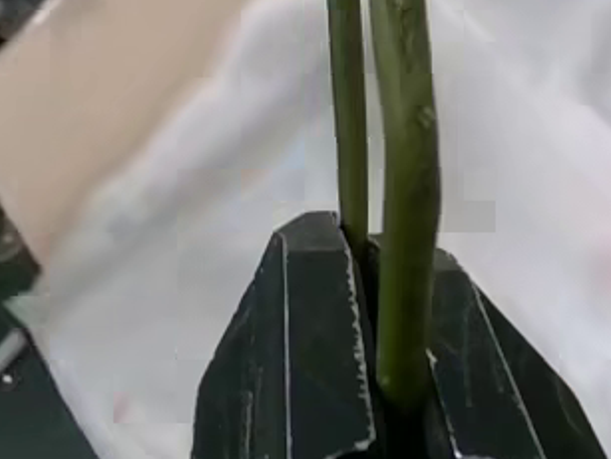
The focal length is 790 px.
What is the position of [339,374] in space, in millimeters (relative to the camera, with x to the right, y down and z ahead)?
(3, 12, 64)

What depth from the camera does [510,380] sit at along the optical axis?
6.6cm

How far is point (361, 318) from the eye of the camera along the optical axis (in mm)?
70

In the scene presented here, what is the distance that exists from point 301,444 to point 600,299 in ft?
0.63

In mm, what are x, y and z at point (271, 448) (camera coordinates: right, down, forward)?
(-3, 16, 59)

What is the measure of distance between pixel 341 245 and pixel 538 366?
0.02 m

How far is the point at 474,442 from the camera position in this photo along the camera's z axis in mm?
61

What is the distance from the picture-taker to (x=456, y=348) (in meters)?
0.07

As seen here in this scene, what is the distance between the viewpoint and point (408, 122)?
2.34 inches

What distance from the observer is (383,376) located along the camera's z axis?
66 mm

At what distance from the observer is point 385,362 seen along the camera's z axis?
0.216 ft

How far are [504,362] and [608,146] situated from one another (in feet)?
0.69

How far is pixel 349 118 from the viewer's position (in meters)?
0.09

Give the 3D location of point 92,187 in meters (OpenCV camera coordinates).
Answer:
(-0.122, -0.024, 0.447)

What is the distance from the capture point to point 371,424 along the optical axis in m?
0.06
